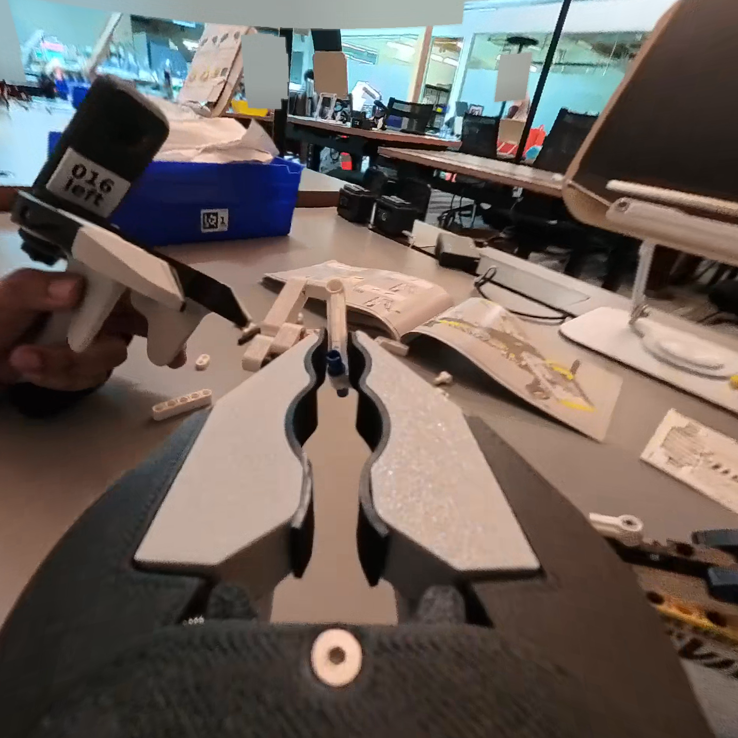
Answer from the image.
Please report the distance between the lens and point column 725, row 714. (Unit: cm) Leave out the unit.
17.6
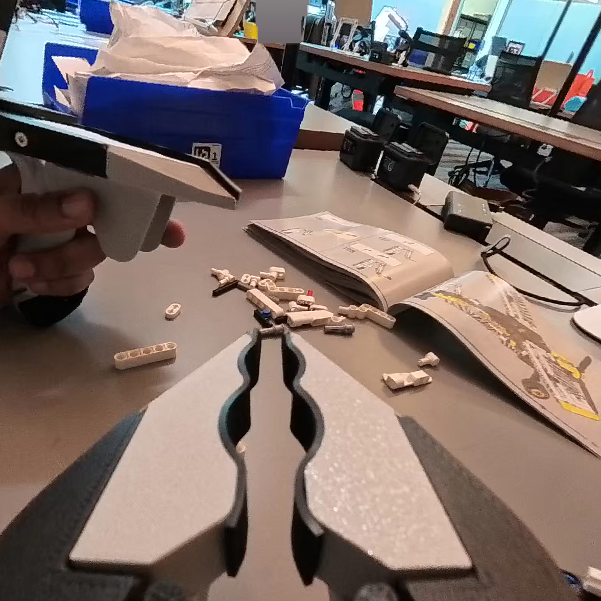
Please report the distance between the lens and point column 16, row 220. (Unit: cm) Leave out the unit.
21.7
